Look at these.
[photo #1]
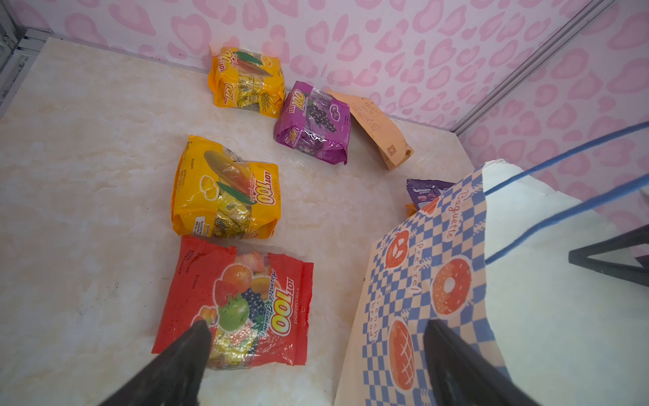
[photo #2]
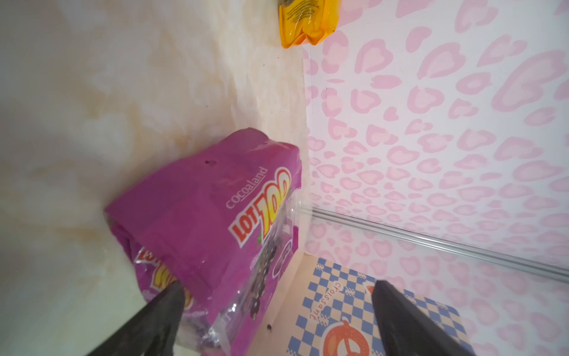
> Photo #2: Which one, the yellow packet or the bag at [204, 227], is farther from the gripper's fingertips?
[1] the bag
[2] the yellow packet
[2]
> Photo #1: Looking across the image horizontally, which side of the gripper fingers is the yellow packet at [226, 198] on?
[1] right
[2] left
[2]
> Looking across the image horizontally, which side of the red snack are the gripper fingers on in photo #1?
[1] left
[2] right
[2]
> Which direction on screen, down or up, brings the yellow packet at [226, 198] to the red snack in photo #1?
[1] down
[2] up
[1]
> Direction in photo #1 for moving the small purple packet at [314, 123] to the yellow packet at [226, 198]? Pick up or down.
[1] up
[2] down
[2]
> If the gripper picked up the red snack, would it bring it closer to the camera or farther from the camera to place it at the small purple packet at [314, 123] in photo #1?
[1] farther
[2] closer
[1]
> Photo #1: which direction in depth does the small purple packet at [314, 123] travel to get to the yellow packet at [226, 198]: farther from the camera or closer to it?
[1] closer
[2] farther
[1]
